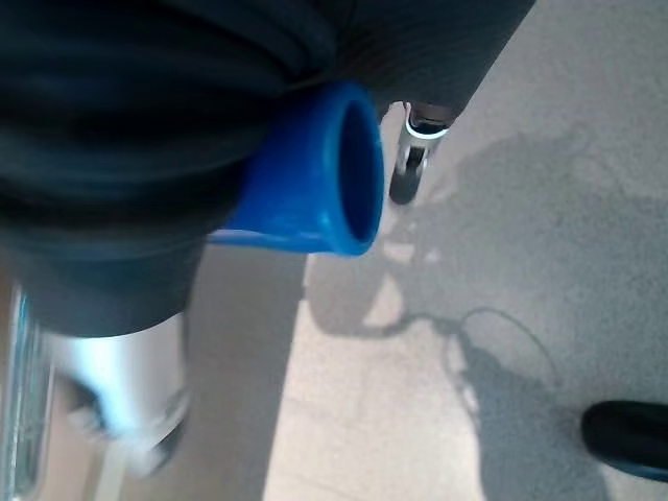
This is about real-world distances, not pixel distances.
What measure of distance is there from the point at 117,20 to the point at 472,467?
0.485m

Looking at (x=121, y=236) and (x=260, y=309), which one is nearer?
(x=121, y=236)

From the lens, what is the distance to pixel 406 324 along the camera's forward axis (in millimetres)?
454

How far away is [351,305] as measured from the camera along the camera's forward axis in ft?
1.620

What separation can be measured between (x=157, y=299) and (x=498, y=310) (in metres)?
0.413

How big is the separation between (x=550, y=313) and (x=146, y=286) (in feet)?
1.452

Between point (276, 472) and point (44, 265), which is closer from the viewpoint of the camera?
point (44, 265)

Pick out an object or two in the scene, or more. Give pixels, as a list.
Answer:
- blue grip (313, 177)

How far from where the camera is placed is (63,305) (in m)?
0.110

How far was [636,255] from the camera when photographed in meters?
0.376

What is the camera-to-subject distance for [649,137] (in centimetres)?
39.6

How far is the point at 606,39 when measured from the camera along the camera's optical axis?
44.1 cm

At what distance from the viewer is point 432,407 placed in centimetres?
41.8

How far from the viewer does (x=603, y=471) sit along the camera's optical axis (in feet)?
1.130

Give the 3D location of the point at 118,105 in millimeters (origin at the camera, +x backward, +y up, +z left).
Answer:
(-73, 36, 44)

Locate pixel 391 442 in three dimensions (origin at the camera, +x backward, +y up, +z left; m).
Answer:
(-0.429, -0.227, -0.097)

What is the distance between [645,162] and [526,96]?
0.171 meters

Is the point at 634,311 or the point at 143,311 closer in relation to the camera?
the point at 143,311
